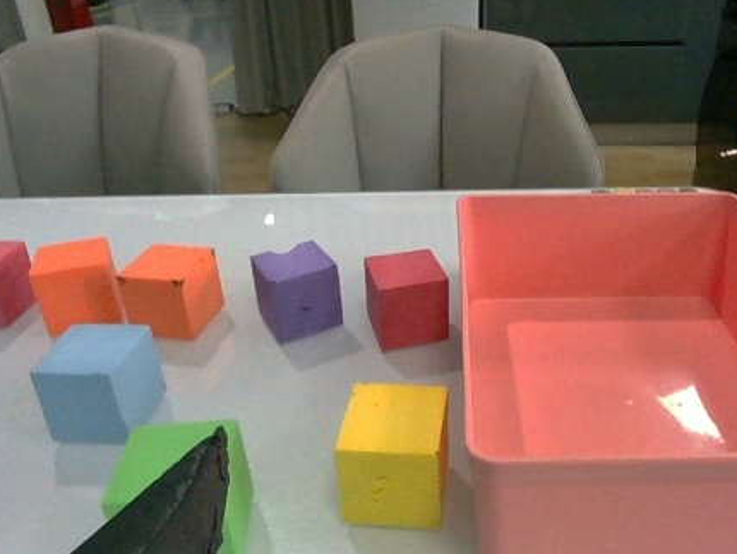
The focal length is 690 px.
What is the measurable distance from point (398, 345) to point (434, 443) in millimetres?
198

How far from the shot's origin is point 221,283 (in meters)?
0.649

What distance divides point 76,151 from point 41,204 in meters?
0.226

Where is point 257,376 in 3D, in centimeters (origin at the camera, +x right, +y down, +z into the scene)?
(-8.9, 8.1, 56.2)

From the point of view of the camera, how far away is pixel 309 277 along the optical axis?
57.8cm

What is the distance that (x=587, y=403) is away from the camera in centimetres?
49.9

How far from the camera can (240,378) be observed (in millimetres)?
561

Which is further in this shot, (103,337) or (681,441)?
(103,337)

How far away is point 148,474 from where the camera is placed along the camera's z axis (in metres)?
0.381

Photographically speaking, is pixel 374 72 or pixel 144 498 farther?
pixel 374 72

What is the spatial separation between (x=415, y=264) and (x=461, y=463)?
0.188 meters

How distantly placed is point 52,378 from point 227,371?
0.453 feet

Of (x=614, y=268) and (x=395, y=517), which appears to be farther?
(x=614, y=268)

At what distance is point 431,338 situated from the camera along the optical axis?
0.581 metres

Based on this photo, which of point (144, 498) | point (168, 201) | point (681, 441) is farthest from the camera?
point (168, 201)

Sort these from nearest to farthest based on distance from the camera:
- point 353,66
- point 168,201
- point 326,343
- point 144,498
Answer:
point 144,498
point 326,343
point 168,201
point 353,66

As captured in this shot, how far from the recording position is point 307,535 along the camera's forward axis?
1.363 feet

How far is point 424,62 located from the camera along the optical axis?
42.30 inches

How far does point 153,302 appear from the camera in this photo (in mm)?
597

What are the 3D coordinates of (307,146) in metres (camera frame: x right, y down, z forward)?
(-0.086, -0.187, 0.998)

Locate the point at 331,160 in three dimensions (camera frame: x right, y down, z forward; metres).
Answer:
(-0.054, -0.175, 1.038)

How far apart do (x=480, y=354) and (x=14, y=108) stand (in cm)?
89.2

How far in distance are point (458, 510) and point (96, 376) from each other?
25.3cm
